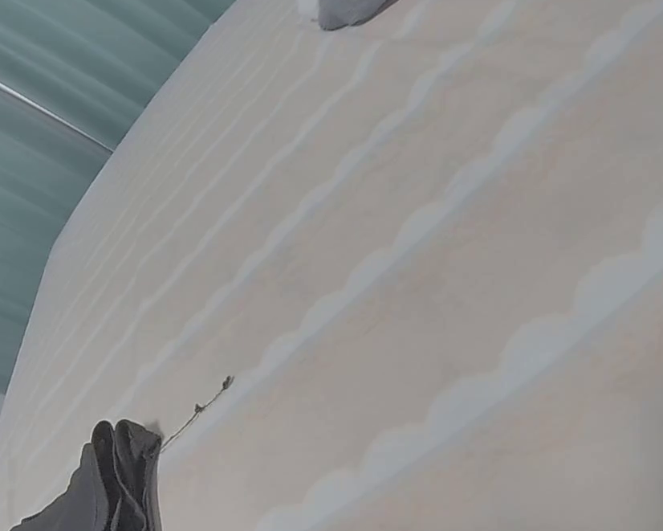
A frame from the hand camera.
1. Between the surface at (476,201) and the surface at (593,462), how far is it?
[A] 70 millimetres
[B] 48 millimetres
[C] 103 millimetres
C
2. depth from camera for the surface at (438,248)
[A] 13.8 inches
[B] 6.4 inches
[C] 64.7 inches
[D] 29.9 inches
B
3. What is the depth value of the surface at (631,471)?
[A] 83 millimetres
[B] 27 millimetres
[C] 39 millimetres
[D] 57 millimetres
A
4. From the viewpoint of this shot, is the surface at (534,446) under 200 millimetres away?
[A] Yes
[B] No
A
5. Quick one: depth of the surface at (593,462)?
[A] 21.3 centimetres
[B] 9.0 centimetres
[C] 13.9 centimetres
B
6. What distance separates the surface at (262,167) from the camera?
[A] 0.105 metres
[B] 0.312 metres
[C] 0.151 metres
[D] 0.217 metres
B
